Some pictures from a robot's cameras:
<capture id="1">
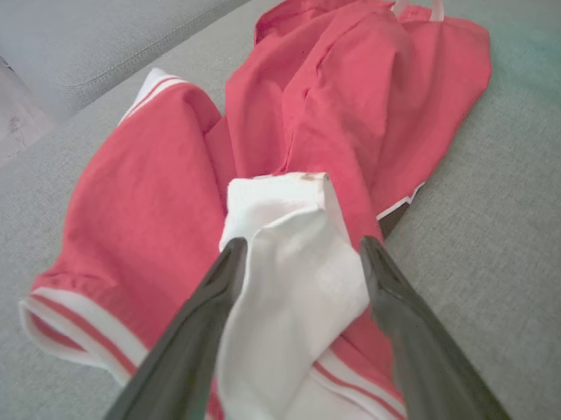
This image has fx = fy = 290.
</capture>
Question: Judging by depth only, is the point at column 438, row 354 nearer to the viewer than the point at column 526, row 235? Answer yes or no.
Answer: yes

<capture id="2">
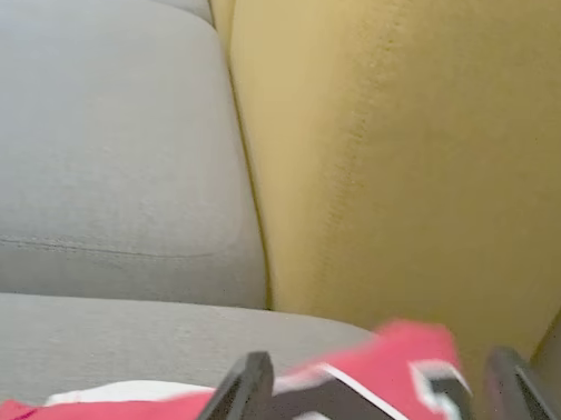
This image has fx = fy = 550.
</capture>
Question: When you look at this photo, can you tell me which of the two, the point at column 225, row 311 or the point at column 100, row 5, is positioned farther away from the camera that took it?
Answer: the point at column 100, row 5

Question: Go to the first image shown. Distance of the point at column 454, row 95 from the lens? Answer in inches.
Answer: 7.4 inches

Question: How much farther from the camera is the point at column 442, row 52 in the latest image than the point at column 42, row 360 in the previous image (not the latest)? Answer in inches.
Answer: 10.1 inches

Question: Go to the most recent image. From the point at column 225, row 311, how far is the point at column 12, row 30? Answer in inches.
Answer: 27.2 inches

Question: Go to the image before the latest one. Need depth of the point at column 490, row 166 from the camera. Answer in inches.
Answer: 6.7 inches

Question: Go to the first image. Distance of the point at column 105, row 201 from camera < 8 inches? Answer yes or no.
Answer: yes

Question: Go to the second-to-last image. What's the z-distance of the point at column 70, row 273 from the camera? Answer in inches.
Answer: 4.6 inches

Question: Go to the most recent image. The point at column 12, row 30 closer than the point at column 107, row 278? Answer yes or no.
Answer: no

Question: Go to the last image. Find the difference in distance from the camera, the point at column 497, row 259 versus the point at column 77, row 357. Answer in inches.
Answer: 6.3 inches

